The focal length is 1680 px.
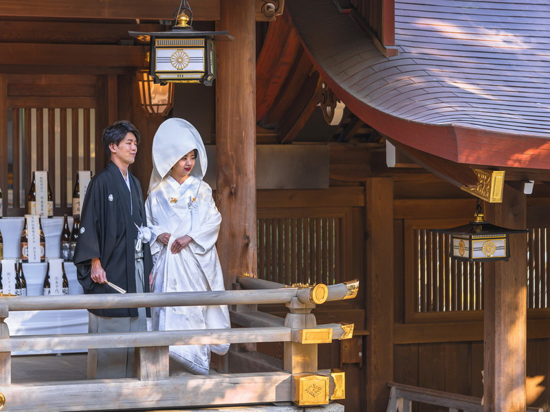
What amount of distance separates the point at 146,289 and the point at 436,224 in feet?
29.4

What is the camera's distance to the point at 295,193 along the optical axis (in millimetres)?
18376

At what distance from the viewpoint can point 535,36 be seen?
584 inches

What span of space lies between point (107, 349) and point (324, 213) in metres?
8.61

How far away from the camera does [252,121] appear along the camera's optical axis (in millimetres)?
12414

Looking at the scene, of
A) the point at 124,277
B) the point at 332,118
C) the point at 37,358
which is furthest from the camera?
the point at 332,118

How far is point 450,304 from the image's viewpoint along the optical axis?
1949cm

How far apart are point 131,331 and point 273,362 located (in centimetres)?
128

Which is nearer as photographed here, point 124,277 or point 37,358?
point 124,277

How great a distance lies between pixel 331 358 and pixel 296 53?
4.35 meters

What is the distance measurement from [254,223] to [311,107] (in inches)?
173

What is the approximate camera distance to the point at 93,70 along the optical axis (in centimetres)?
1496

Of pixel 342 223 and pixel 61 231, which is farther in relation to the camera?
pixel 342 223

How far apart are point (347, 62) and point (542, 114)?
6.42ft

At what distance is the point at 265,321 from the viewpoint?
10859 millimetres

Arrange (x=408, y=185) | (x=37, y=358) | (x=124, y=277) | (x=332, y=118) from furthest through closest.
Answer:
(x=408, y=185) > (x=332, y=118) > (x=37, y=358) > (x=124, y=277)

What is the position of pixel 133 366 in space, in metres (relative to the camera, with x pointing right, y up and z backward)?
(-0.88, -1.00, -10.46)

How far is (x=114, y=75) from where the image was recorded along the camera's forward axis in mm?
15057

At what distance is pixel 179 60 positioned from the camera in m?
11.2

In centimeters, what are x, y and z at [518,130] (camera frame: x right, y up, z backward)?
(171, 53, -1181)

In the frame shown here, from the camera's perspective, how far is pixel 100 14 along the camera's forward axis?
38.8 feet

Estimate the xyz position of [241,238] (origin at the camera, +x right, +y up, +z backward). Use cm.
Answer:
(-25, -24, -1232)

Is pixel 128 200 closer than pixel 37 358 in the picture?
Yes
